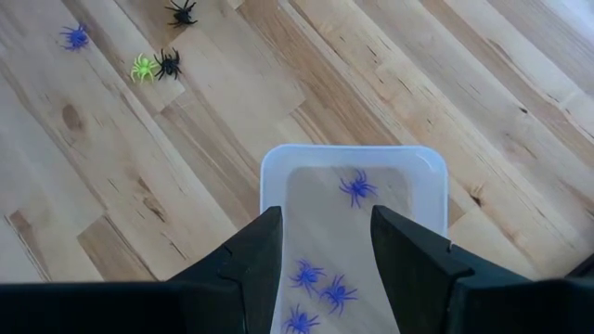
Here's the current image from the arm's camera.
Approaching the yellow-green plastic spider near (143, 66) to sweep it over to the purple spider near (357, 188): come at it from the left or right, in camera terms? Left
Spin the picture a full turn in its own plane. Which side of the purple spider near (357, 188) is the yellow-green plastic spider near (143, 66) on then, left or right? Left
